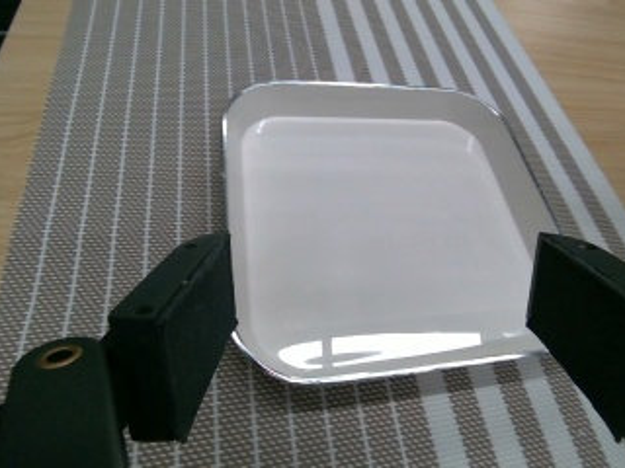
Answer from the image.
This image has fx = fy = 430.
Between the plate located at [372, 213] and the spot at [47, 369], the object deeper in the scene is the plate located at [372, 213].
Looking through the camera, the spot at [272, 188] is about 20.4 centimetres away.
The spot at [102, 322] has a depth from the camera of 16.1 centimetres.
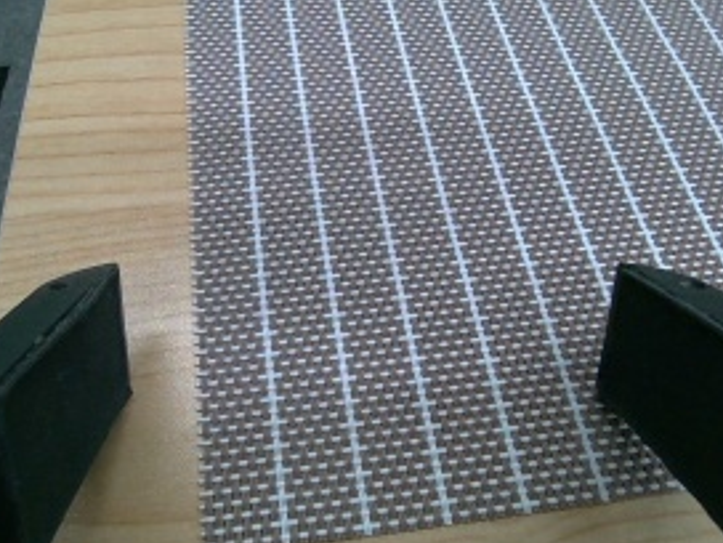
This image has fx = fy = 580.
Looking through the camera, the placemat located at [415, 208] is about 11.8 centimetres away.
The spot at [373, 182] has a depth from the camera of 12.0 centimetres.
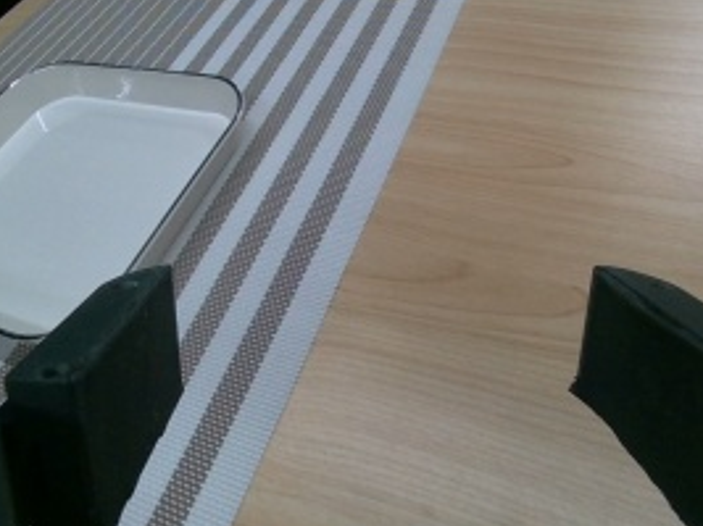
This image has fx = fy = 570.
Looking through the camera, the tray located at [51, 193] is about 27.2 centimetres away.
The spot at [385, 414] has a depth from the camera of 18.0 centimetres.
